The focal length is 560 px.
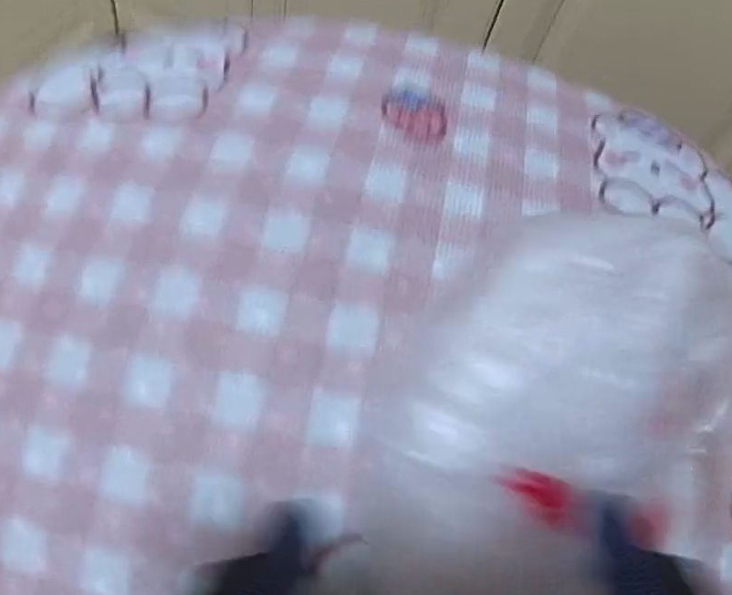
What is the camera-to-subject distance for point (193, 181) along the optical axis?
150 mm

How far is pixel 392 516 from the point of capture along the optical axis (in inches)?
4.55

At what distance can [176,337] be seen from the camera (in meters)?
0.130

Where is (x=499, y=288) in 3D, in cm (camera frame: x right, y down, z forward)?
(2.5, -0.2, 10.2)

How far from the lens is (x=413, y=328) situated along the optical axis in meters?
0.137

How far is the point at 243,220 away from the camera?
0.478 feet

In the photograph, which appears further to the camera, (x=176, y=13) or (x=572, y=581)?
(x=176, y=13)

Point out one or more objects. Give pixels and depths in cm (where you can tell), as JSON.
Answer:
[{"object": "pink checked tablecloth", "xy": [124, 305], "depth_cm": 13.2}, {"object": "crumpled clear plastic bag", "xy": [553, 350]}]

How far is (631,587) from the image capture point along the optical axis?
0.274 ft

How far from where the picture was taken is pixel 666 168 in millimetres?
178

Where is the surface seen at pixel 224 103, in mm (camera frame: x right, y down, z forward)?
(-45, -60, 164)

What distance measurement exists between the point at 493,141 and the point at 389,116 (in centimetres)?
3.3

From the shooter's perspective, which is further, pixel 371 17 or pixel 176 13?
pixel 176 13

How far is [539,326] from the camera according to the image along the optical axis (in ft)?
0.315

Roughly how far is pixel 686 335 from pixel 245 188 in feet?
0.378

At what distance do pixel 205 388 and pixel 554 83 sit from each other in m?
0.159

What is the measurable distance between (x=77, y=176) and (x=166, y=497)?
0.314 feet

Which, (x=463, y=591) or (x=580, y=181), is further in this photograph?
(x=580, y=181)
